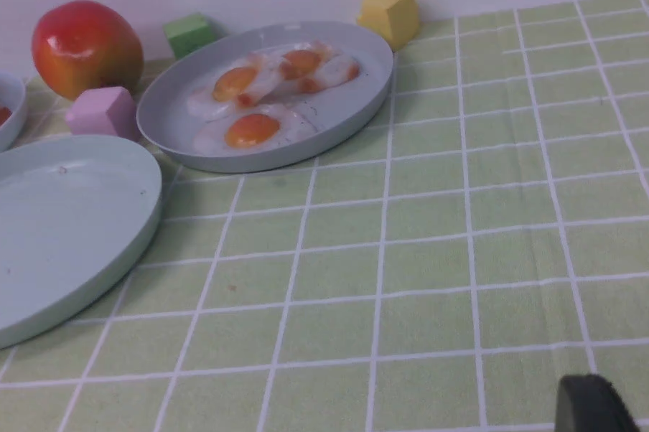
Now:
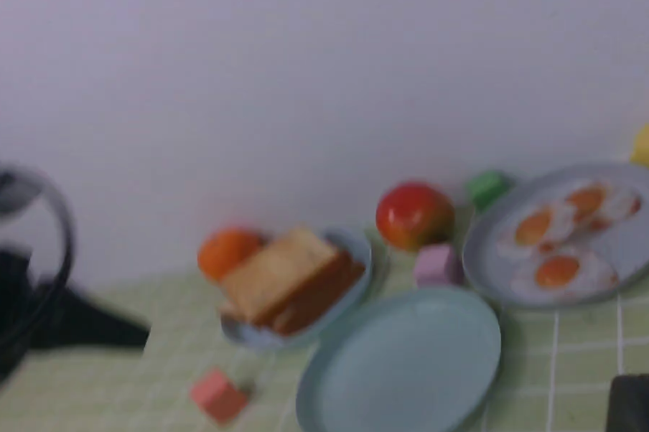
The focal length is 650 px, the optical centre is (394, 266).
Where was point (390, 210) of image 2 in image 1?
[51, 38]
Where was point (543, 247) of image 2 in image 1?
[241, 103]
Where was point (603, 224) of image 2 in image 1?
[315, 87]
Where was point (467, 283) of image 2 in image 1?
[139, 137]
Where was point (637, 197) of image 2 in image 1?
[357, 64]
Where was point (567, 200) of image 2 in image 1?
[280, 56]
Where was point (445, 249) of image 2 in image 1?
[116, 91]
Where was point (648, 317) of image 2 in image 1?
[343, 181]
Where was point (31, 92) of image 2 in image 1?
out of view
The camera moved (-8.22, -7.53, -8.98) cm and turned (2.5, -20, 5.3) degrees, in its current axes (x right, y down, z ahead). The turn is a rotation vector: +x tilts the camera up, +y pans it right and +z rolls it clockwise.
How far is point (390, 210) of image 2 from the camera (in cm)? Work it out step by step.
Same point in image 1: (51, 38)
Lens distortion: small
Corrected for the turn = (51, 38) rotated by (-2.5, 20, -5.3) degrees = (292, 112)
Shift in x = 292 - 390 = -98 px
Pixels from centre = 292 - 394 = -102 px
Depth = (focal length * move right - pixels from centre * move ahead) / shift = (650 * (-8.22) - (-102) * (-8.98)) / (-98) = (-5343 - 915.96) / (-98) = -6258.96 / (-98) = 63.9 cm
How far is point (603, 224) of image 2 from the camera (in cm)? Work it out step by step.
Same point in image 1: (315, 87)
Lens distortion: small
Corrected for the turn = (315, 87) rotated by (-2.5, 20, -5.3) degrees = (529, 112)
Shift in y = 112 - 224 = -112 px
Pixels from centre = 112 - 266 = -154 px
Depth = (focal length * move down - pixels from centre * move ahead) / shift = (650 * (-7.53) - (-154) * (-8.98)) / (-112) = (-4894.5 - 1382.92) / (-112) = -6277.42 / (-112) = 56.0 cm
